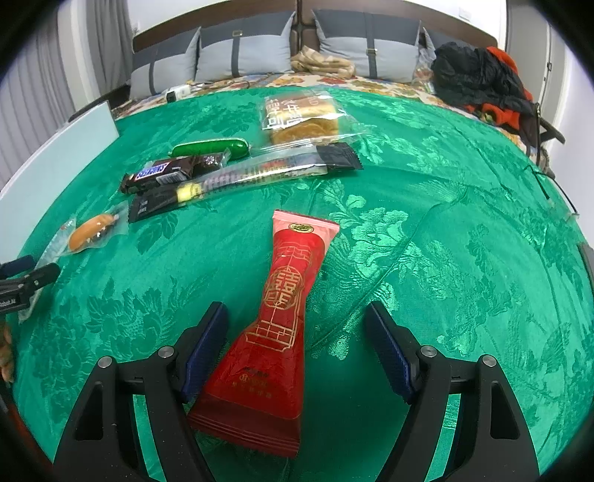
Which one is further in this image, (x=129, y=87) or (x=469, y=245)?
(x=129, y=87)

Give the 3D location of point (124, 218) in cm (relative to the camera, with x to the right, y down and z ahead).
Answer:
(-16.7, -2.7, 18.0)

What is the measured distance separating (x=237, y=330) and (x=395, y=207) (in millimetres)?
146

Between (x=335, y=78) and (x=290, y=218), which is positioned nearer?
(x=290, y=218)

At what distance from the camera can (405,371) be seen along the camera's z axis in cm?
6.3

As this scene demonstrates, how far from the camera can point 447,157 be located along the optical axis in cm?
22.8

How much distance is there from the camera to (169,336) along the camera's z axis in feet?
0.369

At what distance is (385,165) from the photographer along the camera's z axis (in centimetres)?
20.9

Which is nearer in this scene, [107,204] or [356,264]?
[356,264]

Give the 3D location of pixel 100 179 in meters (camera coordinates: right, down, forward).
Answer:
(-0.295, -0.101, 0.248)

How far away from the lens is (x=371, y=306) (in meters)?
0.107

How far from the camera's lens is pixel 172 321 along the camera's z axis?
11.9 centimetres

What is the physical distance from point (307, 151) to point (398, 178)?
0.291 ft

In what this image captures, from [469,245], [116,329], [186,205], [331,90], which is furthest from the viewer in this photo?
[331,90]

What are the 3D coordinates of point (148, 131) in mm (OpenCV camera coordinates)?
(-284, -223, 343)

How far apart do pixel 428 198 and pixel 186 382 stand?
21.3 cm

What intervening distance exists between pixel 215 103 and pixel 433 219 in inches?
17.78

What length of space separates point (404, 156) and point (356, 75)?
1024mm

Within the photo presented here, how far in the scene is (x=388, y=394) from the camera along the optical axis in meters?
0.090

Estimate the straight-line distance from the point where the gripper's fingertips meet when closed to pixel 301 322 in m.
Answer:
0.033

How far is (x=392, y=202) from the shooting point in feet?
0.568

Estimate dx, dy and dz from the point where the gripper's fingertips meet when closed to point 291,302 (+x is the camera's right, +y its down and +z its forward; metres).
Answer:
(-0.002, -0.012, -0.033)

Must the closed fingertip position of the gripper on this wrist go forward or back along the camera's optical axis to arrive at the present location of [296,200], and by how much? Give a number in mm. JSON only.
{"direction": "forward", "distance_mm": 49}

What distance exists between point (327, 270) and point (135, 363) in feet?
0.373

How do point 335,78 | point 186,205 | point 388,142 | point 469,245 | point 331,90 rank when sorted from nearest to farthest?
point 469,245, point 186,205, point 388,142, point 331,90, point 335,78

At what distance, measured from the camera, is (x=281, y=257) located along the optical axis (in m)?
0.115

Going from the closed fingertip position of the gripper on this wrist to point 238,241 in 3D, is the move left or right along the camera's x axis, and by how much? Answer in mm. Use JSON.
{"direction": "left", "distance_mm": 39}
